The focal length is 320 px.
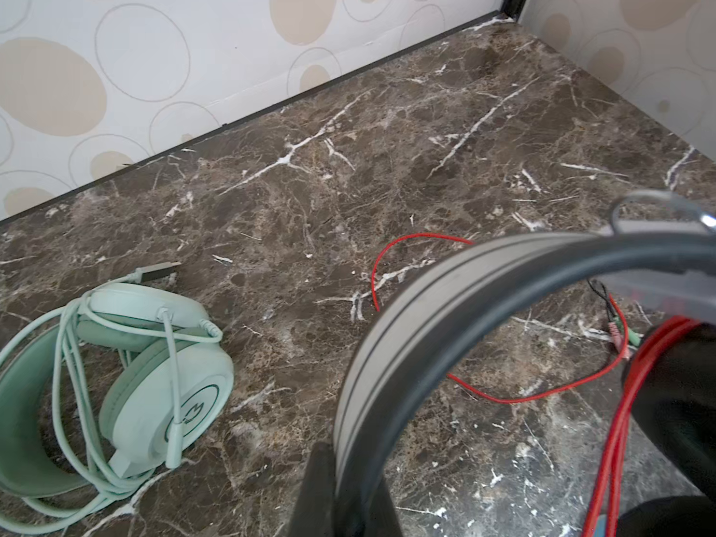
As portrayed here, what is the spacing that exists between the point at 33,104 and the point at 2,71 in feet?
0.121

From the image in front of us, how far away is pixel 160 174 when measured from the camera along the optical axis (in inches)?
17.07

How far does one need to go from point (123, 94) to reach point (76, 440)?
0.382 metres

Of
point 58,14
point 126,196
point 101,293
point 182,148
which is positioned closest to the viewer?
point 101,293

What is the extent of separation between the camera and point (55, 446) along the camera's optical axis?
288mm

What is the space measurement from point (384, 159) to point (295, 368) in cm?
28.6

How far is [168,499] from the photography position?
0.898ft

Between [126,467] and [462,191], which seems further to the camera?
[462,191]

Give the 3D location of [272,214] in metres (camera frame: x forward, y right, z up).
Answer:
(0.410, -0.109, 0.063)

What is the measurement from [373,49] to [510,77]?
0.228m

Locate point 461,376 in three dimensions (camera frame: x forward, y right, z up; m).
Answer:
(0.330, 0.103, -0.102)

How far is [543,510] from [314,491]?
0.307 m

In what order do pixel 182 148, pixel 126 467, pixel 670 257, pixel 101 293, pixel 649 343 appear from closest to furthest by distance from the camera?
pixel 670 257
pixel 649 343
pixel 126 467
pixel 101 293
pixel 182 148

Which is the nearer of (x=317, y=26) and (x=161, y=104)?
(x=161, y=104)

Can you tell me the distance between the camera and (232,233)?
1.298 feet

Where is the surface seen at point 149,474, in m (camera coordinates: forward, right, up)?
(0.258, -0.174, -0.161)

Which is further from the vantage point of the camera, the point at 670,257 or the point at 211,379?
the point at 211,379

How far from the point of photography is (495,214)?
0.419 meters

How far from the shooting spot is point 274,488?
28.1cm

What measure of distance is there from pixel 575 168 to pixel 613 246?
0.476 metres

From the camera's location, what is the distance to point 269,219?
407 mm

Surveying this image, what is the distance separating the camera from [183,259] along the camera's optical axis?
379 mm

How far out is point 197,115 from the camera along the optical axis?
477mm
